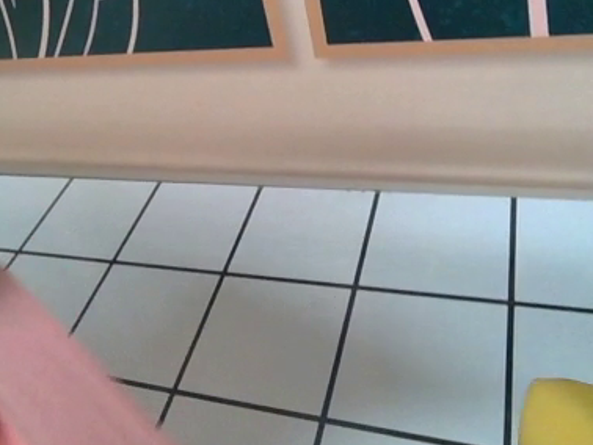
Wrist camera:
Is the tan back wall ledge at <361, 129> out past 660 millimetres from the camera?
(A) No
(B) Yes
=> A
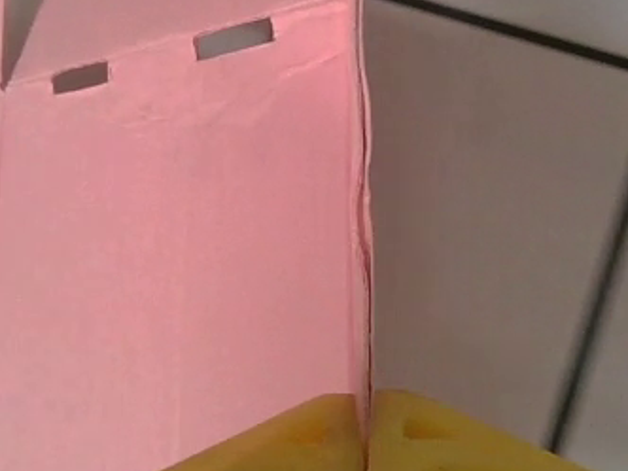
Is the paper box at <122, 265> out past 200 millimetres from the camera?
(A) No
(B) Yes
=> A
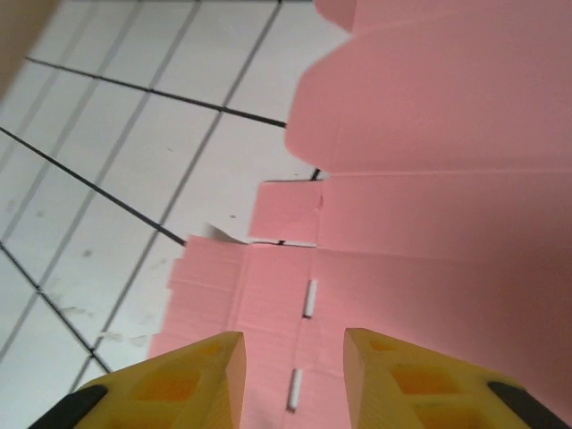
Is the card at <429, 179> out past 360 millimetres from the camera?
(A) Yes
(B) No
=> B
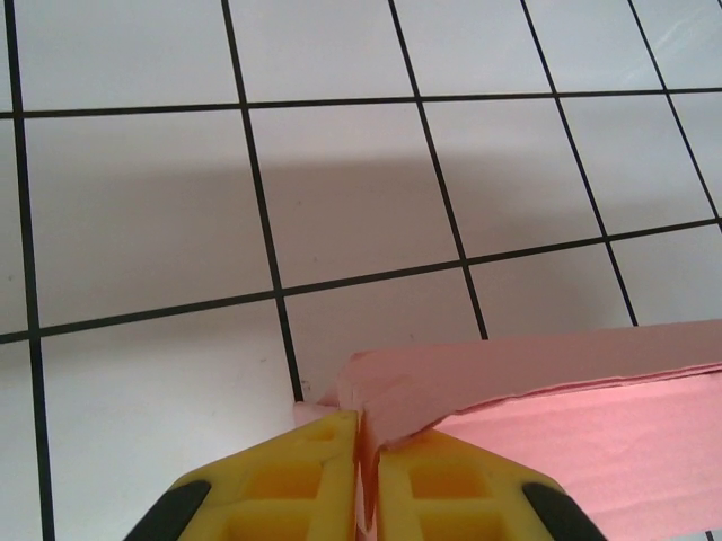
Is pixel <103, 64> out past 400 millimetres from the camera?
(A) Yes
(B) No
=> B
